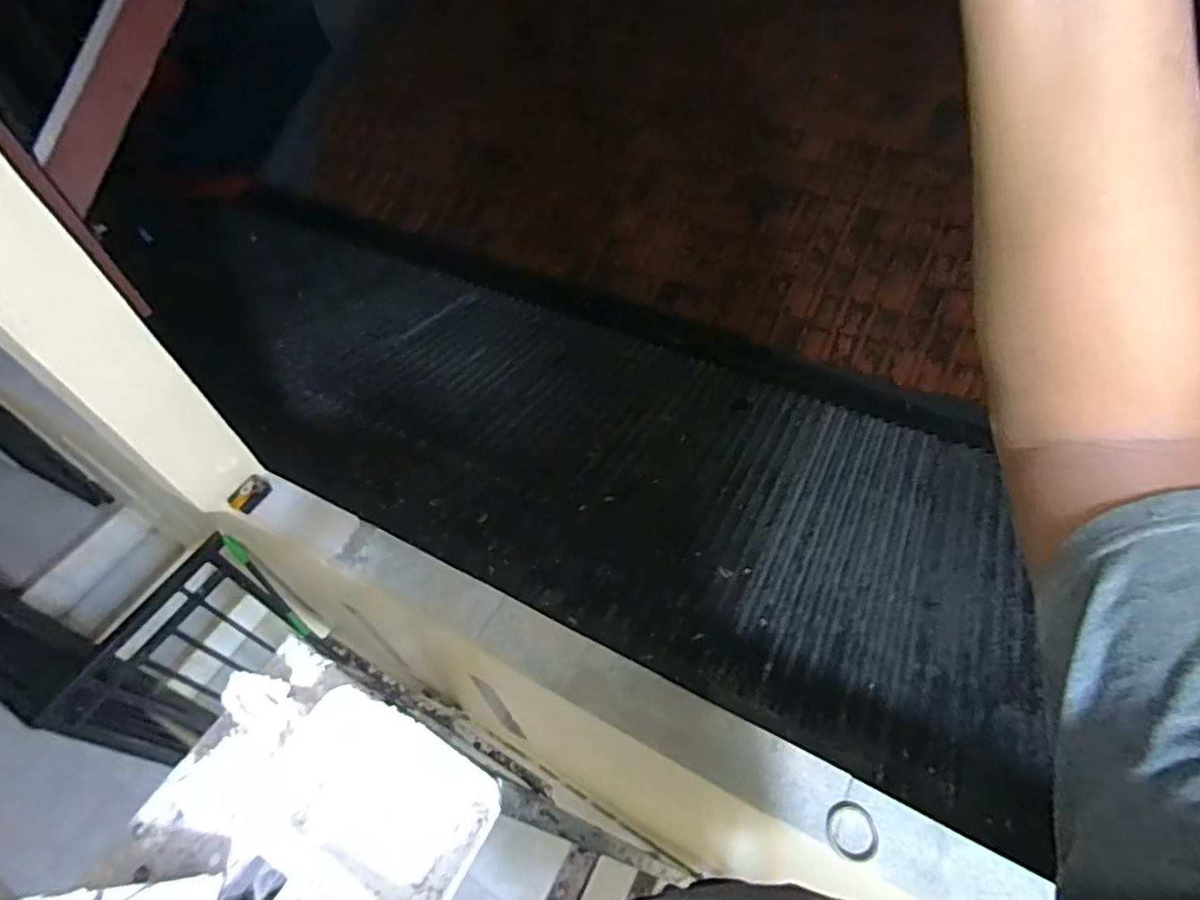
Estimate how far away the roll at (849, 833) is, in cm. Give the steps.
Edge pixels: (852, 800), (852, 861)
True span ≈ 11.0 cm
Apparent span = 861 - 800 = 61 px
Focal length ≈ 600 px
Distance from the camera = focal length * true span / apparent span = 600 * 11.0 / 61 = 108.2 cm
